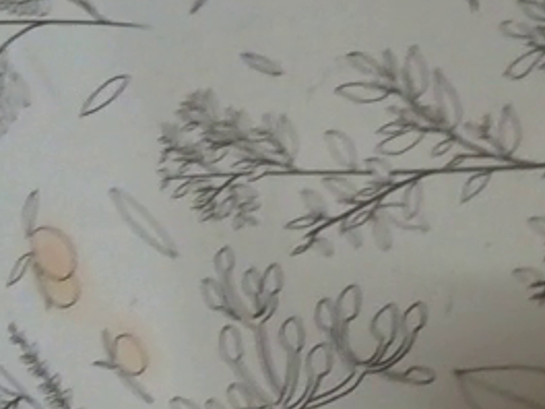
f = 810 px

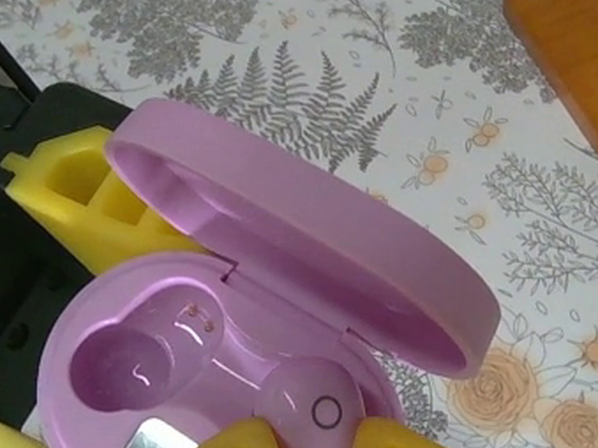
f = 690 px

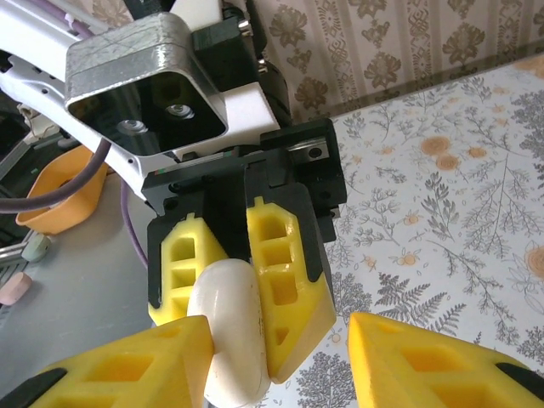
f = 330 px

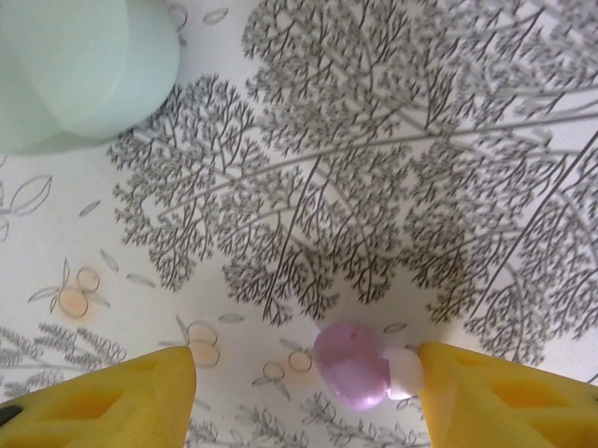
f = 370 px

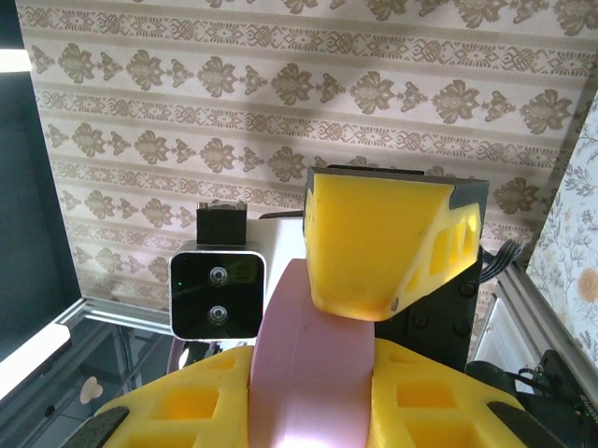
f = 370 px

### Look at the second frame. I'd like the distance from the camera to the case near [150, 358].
approximately 11.5 centimetres

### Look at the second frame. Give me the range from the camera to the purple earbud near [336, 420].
approximately 8.9 centimetres

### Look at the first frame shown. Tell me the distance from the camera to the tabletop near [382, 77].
approximately 9.4 centimetres

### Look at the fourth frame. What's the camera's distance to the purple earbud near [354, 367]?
approximately 8.7 centimetres

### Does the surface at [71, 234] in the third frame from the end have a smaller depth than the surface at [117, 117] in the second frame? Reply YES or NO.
NO

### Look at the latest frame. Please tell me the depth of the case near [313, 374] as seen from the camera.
approximately 7.6 centimetres

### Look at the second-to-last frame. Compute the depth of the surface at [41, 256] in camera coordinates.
approximately 11.9 centimetres

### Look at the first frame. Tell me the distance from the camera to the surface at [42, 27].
approximately 12.6 centimetres

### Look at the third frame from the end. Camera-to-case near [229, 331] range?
approximately 9.9 centimetres

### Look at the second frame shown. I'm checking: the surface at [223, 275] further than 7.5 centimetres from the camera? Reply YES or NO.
YES

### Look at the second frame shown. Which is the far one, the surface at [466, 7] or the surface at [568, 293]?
the surface at [466, 7]

